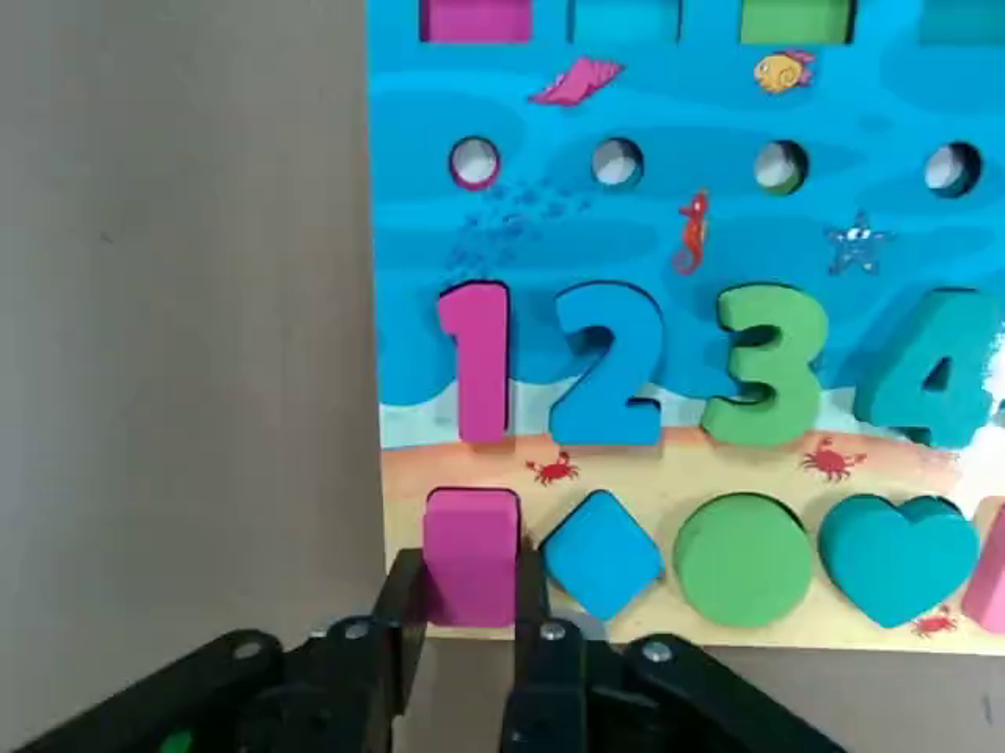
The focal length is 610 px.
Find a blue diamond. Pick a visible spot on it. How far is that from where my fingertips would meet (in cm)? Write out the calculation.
Where the fingertips would meet: at (473, 582), depth ≈ 15.6 cm
Blue diamond: at (605, 552), depth ≈ 15.5 cm
Forward = object depth − fingertip depth = 15.5 − 15.6 = -0.1 cm
Right of the fingertips ≈ 3.4 cm
Down from the fingertips ≈ -0.8 cm
Distance = √(forward² + right² + down²) = √((-0.1)² + 3.4² + (-0.8)²) = 3.5 cm
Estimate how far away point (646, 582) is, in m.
0.156
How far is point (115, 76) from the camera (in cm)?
14.4
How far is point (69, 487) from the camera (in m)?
0.167
